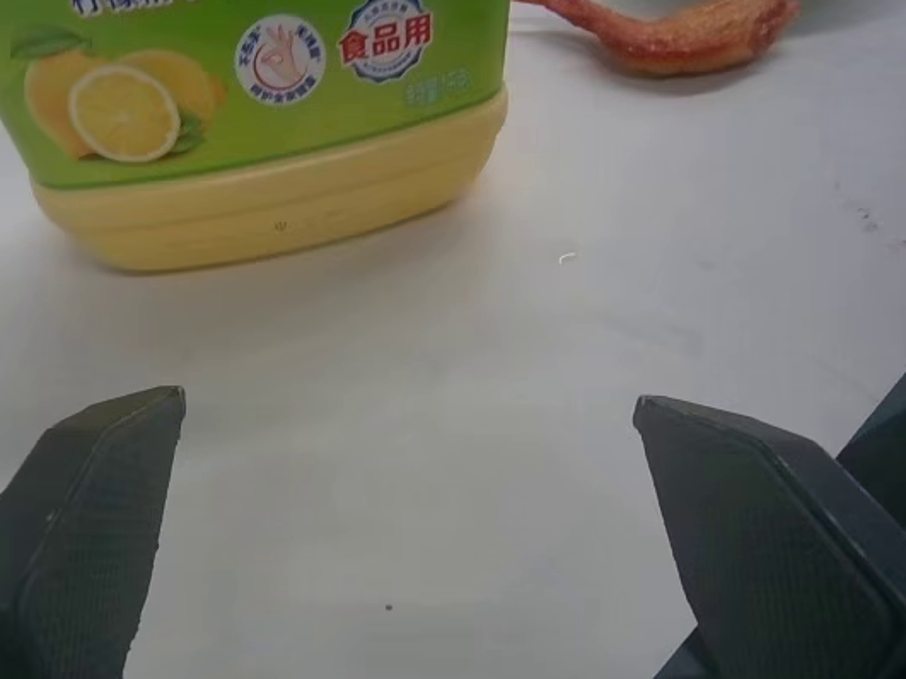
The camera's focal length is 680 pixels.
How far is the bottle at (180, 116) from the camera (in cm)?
18.2
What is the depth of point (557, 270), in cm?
21.0
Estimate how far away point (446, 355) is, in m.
0.193
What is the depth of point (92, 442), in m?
0.072
